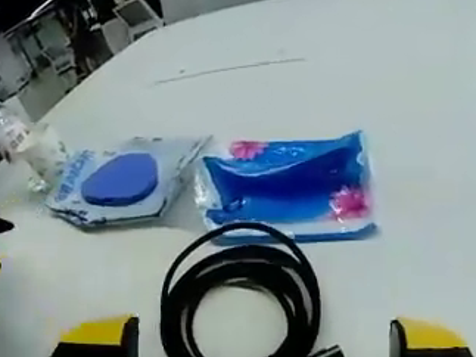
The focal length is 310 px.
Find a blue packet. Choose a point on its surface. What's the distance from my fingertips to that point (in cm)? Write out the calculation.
Where the fingertips would meet: pixel (285, 313), depth ≈ 12.8 cm
Blue packet: pixel (291, 186), depth ≈ 24.1 cm
Ahead = object depth − fingertip depth = 24.1 − 12.8 = 11.3 cm
Right of the fingertips ≈ 1.3 cm
Down from the fingertips ≈ -5.5 cm
Total distance = √(ahead² + right² + down²) = √(11.3² + 1.3² + (-5.5)²) = 12.6 cm
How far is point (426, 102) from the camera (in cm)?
29.7
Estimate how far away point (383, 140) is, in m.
0.272
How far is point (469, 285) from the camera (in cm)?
15.6
